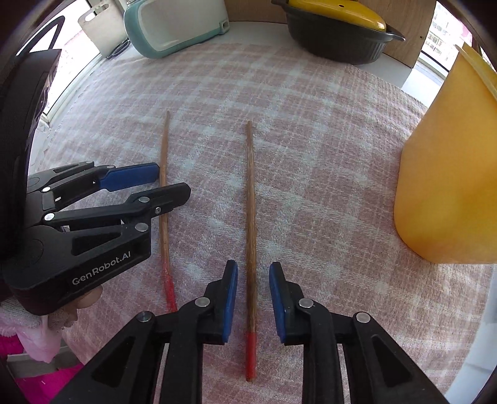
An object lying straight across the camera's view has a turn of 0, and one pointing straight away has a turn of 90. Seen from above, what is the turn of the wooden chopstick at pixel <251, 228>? 90°.
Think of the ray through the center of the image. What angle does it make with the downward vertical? 19°.
